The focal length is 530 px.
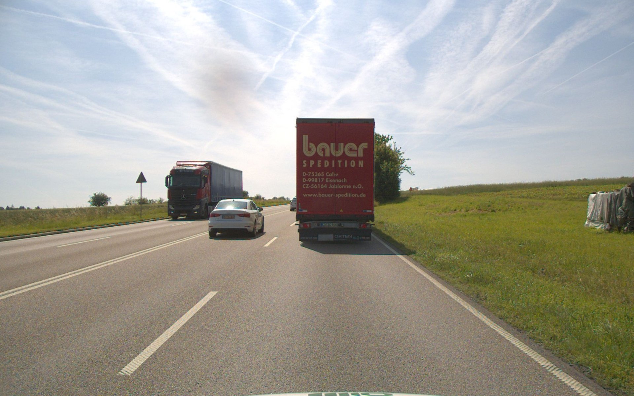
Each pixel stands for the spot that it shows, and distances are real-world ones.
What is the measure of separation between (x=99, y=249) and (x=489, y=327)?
1250cm

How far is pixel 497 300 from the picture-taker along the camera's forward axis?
785 cm

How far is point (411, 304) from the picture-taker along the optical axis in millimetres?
7601

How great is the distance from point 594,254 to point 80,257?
1255 centimetres

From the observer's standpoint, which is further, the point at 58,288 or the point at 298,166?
the point at 298,166

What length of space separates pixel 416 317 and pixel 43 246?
1442cm

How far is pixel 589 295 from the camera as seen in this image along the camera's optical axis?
27.3 feet

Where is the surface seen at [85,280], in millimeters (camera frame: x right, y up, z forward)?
(-4296, -1489, 9673)

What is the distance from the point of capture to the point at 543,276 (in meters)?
10.5

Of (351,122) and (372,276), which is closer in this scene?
(372,276)

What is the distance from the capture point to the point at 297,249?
15563mm

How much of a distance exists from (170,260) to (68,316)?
5841 mm

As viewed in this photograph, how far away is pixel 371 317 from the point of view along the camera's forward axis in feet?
22.0

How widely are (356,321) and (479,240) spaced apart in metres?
12.2

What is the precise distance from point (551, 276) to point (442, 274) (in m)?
2.24

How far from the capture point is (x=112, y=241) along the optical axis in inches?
726

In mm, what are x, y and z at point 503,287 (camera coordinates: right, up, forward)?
(2961, -1445, 8712)

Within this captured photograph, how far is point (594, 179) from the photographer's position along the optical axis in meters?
75.1

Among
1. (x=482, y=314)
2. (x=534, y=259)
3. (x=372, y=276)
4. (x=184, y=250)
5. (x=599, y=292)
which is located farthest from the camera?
(x=184, y=250)

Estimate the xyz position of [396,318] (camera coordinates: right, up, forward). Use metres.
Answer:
(0.94, -1.50, 6.76)

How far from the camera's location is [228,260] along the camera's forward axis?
1272cm

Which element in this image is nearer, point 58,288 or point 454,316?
point 454,316

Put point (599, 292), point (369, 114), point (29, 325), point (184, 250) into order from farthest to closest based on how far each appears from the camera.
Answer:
point (369, 114) → point (184, 250) → point (599, 292) → point (29, 325)
